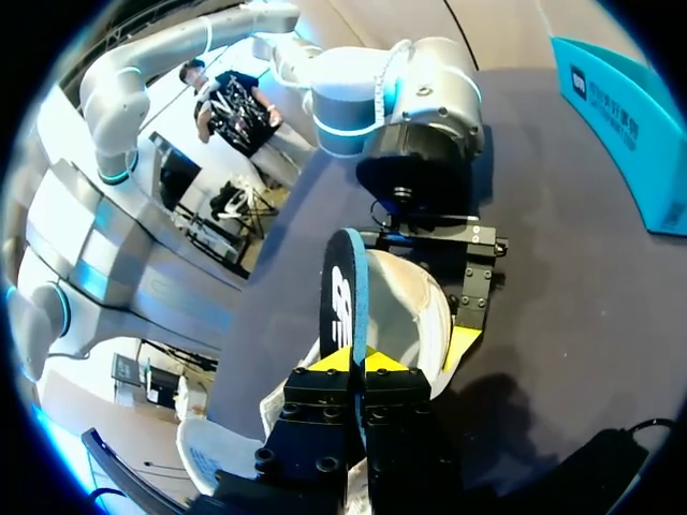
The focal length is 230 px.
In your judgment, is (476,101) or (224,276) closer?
(476,101)

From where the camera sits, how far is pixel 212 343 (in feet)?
2.020

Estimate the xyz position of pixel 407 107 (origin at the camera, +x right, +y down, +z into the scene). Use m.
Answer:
(0.044, -0.141, 0.166)

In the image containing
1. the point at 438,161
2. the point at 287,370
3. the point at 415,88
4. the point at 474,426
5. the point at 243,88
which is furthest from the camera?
the point at 243,88

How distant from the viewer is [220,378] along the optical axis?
1.059 ft

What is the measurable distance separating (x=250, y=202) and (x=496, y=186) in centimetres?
218.2

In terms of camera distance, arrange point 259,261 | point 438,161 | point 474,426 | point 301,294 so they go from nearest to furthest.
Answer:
point 438,161 → point 474,426 → point 301,294 → point 259,261

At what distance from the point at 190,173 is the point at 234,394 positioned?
2.520 m

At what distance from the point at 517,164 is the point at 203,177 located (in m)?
2.927

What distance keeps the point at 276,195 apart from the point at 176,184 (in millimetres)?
1261

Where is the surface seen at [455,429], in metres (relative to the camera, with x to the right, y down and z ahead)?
(0.081, 0.139, 0.139)

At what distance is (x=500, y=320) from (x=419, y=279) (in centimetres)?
11.1

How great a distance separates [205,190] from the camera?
7.095ft

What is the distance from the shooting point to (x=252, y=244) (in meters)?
2.276

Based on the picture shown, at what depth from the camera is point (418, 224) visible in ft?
0.546

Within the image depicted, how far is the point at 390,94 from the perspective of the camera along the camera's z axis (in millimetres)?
198

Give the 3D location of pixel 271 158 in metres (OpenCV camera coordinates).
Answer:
(-0.623, -0.749, 1.397)

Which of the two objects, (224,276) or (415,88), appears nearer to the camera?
(415,88)

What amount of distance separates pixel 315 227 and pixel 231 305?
496 mm

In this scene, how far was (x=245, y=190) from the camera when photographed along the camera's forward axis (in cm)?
197.0

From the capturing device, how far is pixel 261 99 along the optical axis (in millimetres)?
1112

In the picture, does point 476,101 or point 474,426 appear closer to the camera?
point 474,426

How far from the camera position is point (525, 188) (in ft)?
0.670
